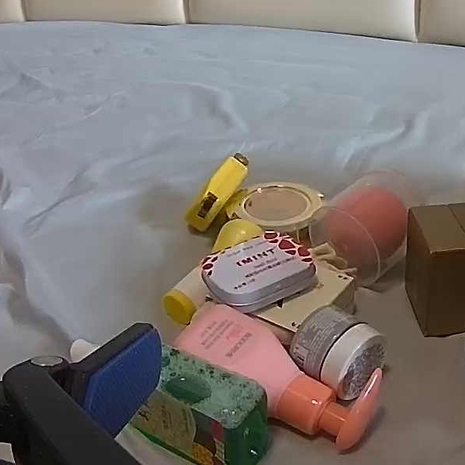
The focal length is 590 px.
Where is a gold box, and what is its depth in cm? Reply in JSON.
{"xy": [453, 269], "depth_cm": 30.1}
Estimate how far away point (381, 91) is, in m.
0.721
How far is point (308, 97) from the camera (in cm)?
70.1
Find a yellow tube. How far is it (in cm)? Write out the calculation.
Position in the image: (219, 183)
Edges: (193, 232), (246, 157)
Size in pixels = √((246 − 193)² + (232 − 157)²) = 92 px
Physical size ≈ 6.7 cm
Depth = focal length × physical size / size in pixels = 590 × 6.7 / 92 = 43.0 cm
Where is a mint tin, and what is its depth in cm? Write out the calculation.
Position in the image: (261, 269)
Edges: (209, 293), (309, 252)
Size in pixels = √((309 − 209)² + (293 − 252)²) = 108 px
Physical size ≈ 5.8 cm
Depth = focal length × physical size / size in pixels = 590 × 5.8 / 108 = 31.7 cm
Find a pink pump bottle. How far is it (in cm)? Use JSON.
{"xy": [269, 363], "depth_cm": 26.4}
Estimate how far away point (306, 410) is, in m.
0.251
